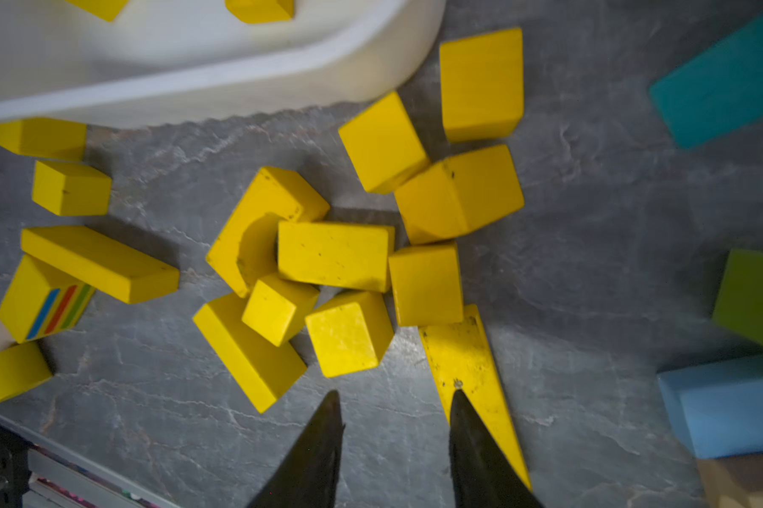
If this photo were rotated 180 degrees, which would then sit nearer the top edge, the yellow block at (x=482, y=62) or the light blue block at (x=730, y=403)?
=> the light blue block
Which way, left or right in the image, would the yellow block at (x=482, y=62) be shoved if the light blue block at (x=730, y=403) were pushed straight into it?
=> left
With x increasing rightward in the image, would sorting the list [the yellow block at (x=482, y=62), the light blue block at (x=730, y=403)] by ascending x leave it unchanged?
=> yes
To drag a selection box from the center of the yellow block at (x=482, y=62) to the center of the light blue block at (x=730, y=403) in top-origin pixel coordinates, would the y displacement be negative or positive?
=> positive
